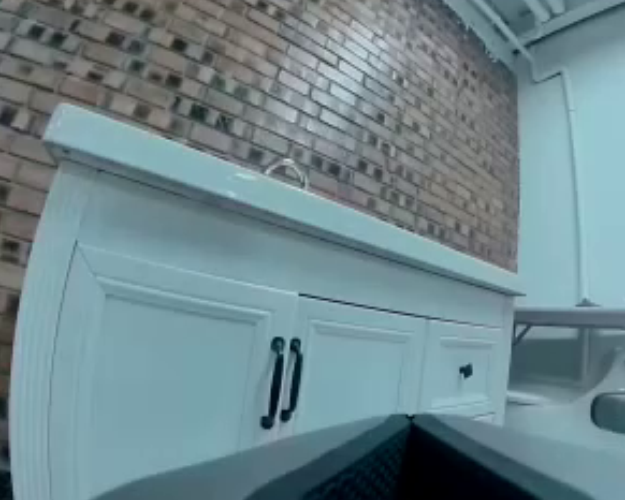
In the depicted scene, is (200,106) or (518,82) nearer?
(200,106)

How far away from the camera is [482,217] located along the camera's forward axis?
4.673 ft

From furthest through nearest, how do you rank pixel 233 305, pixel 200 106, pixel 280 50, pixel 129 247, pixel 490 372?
1. pixel 280 50
2. pixel 200 106
3. pixel 490 372
4. pixel 233 305
5. pixel 129 247

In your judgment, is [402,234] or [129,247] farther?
[402,234]

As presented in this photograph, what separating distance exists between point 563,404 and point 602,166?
122.9 cm

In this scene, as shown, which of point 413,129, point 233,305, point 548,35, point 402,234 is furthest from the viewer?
point 548,35

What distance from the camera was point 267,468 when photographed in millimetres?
75

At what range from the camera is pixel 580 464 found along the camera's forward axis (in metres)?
0.053

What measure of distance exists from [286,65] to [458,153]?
2.870ft

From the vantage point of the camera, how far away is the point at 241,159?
962mm

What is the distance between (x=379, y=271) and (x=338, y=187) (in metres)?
0.578

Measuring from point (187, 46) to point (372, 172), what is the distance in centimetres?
74.3

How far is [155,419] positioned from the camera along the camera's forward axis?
400mm

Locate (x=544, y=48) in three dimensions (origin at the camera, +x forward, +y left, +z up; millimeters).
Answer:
(1606, -1491, 1406)

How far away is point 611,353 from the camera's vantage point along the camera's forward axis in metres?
0.808

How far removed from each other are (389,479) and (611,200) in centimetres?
176.5

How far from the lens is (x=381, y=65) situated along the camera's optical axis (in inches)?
48.41

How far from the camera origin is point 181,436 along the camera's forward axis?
1.346 feet

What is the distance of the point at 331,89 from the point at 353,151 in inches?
9.66

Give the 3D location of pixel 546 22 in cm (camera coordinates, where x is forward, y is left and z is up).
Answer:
(148.2, -143.4, 152.6)

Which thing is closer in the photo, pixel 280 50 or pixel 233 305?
pixel 233 305

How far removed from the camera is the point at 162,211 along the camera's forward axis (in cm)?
43.2

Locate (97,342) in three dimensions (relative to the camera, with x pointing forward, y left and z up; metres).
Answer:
(0.383, 0.271, -0.112)
